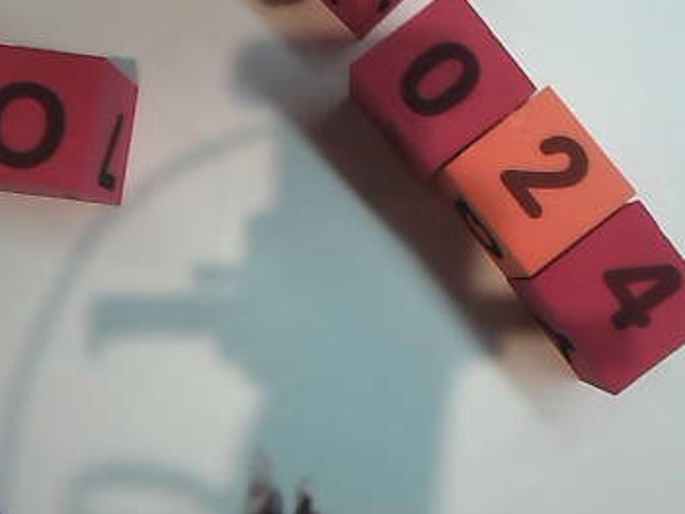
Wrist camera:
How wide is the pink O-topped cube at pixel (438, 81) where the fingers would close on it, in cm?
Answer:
Approximately 5.4cm.
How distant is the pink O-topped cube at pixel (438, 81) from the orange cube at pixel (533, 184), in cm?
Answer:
Close to 5.2cm.
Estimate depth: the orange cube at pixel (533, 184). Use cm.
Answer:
It's about 32.3cm away.
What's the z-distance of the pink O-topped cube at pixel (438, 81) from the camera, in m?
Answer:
The depth is 0.327m.
